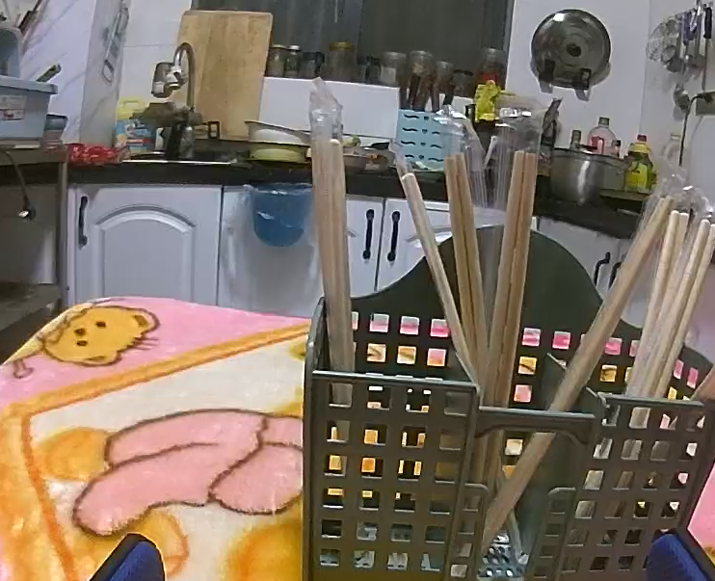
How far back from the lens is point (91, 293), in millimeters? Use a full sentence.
The distance from the camera to point (91, 293) is 1501mm.
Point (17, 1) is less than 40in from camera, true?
No.
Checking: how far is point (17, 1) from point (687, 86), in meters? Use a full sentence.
The direct distance between point (17, 1) and point (687, 86) works out to 2.170m.
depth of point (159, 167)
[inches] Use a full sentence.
Seen from the camera, point (159, 167) lies at a depth of 57.3in.
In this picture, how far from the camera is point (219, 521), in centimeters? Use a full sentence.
Point (219, 521) appears at a camera distance of 28.8cm.
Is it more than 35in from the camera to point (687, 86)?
Yes.
